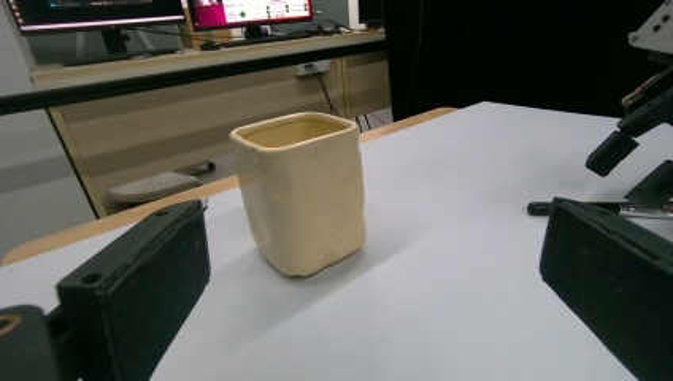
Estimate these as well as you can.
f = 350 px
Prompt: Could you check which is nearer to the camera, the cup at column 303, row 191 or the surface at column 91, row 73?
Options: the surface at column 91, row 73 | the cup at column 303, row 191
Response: the cup at column 303, row 191

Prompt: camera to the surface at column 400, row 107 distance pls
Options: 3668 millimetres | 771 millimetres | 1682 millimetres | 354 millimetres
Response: 1682 millimetres

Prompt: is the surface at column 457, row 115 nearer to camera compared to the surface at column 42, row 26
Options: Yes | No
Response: Yes

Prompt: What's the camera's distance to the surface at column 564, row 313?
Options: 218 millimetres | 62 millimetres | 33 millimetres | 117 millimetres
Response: 218 millimetres

